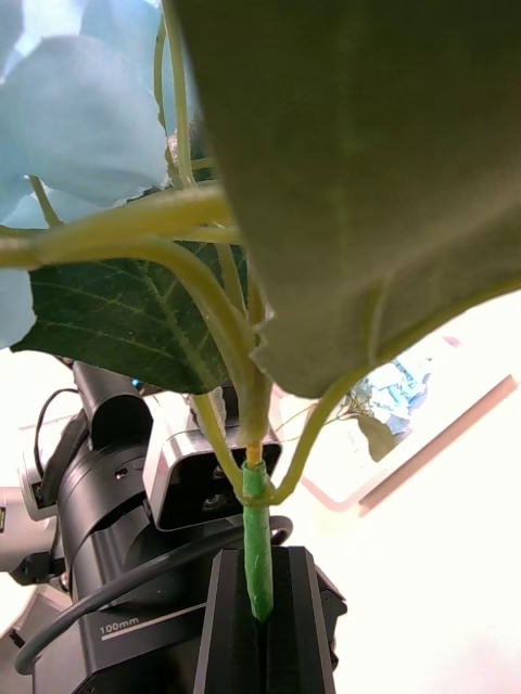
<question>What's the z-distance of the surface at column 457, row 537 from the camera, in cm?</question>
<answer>50.8 cm</answer>
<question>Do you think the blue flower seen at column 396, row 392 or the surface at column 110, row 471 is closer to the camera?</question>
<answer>The surface at column 110, row 471</answer>
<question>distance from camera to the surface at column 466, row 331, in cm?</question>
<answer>74.2 cm</answer>
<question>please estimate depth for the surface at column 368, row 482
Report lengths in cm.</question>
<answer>64.7 cm</answer>
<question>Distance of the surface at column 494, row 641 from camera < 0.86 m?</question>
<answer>Yep</answer>
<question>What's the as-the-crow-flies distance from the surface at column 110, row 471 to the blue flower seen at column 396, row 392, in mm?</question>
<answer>581 mm</answer>
